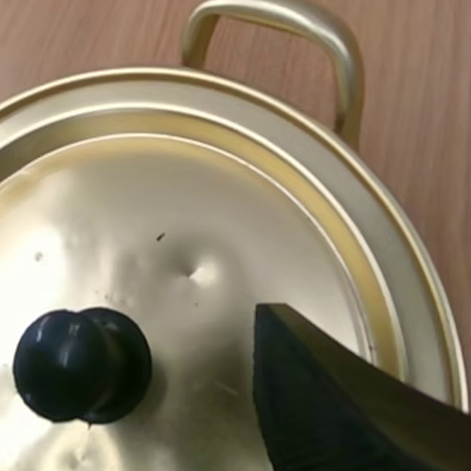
If this photo were rotated 180 degrees, which side would the lid at (156, 258) be on, left or right?
Answer: Right
Supposing the image were spun a quarter turn twice, would the lid at (156, 258) lie to the left or right of the black knob at (82, 365)?
Answer: Left
